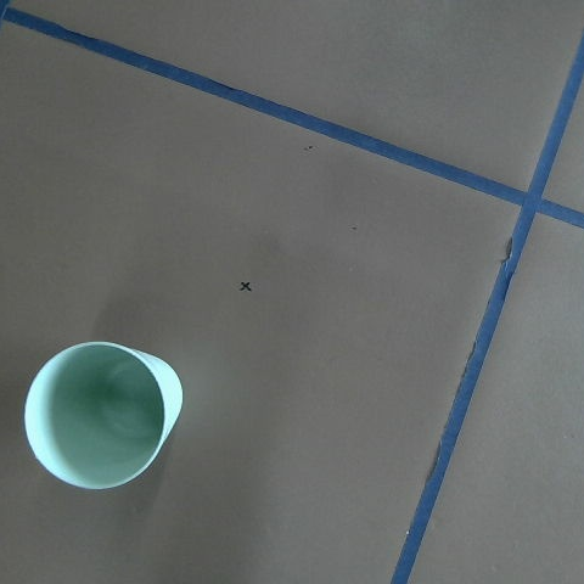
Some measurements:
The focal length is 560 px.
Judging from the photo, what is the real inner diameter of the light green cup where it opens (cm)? 7.0
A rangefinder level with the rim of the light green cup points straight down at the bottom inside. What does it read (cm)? 8.2
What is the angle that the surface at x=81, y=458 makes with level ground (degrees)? 85
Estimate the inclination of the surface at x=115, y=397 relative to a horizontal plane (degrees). 14
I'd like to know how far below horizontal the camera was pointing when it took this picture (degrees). 86
